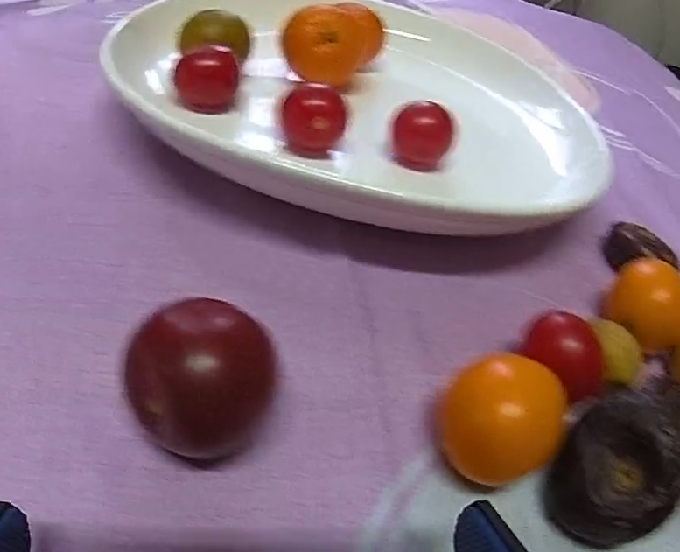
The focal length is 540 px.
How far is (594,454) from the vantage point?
13.6 cm

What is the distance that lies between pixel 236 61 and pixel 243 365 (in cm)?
16.8

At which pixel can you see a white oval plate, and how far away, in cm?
(510, 170), 26.3 cm

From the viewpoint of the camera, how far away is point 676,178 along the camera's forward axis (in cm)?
33.7

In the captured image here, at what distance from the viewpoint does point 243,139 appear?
0.226m

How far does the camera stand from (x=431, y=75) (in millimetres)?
327

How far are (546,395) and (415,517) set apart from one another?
1.90 inches

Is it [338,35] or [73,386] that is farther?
[338,35]

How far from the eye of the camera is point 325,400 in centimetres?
15.2

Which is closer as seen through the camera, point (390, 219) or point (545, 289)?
point (390, 219)

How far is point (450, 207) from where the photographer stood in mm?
171

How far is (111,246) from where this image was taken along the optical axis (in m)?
0.175

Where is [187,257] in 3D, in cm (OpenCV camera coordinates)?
(-5.1, -0.7, 17.8)

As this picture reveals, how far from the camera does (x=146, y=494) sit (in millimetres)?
120

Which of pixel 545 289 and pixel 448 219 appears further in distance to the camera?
pixel 545 289

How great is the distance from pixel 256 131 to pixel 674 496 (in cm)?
21.2

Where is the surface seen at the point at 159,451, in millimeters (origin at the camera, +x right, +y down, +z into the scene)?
(-46, 45, 129)

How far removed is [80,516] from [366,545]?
7.3 centimetres
